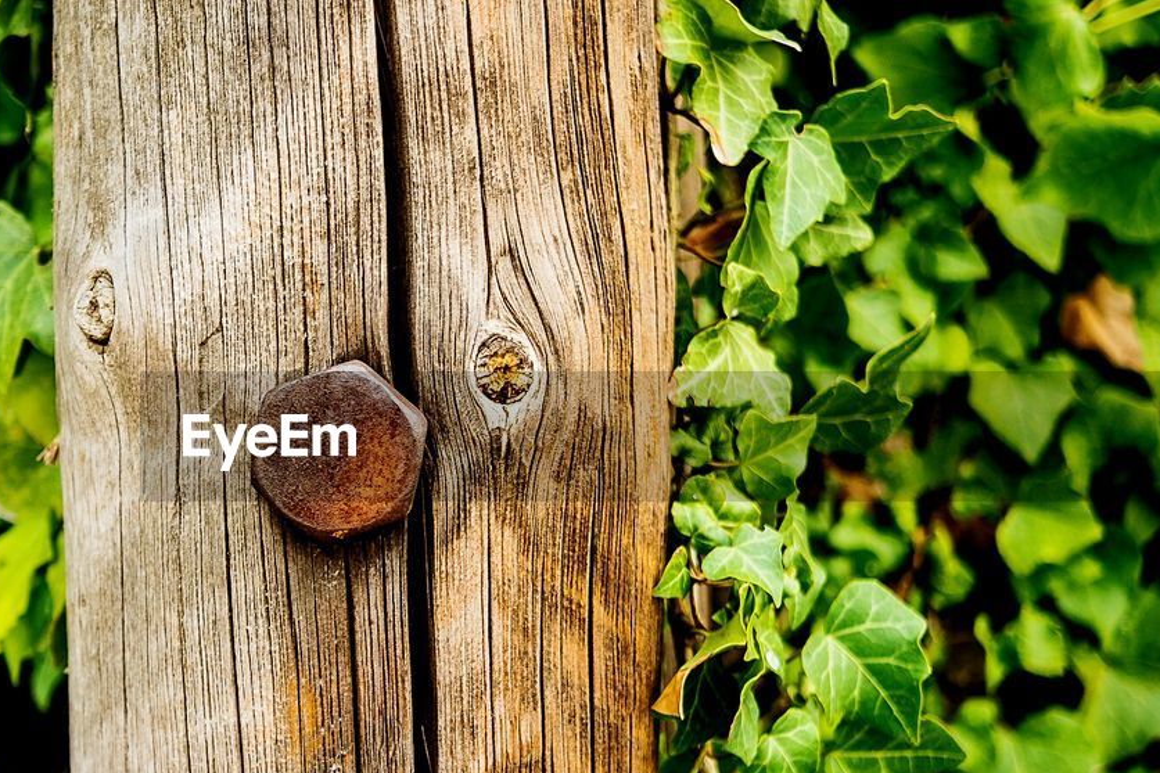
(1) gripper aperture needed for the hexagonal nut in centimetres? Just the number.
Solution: 3.6
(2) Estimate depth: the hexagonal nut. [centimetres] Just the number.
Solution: 26.4
